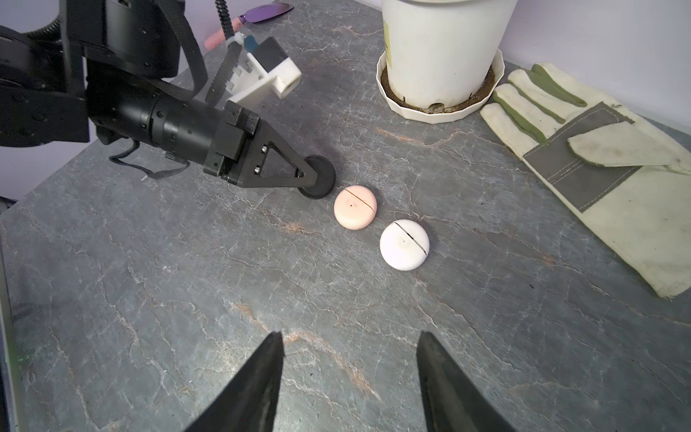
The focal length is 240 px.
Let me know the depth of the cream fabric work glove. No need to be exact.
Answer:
The cream fabric work glove sits 26 cm from the camera.
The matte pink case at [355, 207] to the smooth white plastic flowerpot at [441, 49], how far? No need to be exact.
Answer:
The matte pink case at [355, 207] and the smooth white plastic flowerpot sit about 18 cm from each other.
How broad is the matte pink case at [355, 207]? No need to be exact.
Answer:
A gripper closing on the matte pink case at [355, 207] needs an opening of about 5 cm.
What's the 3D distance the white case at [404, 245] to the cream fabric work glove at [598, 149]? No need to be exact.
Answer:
The estimated distance from the cream fabric work glove to the white case at [404, 245] is 23 cm.
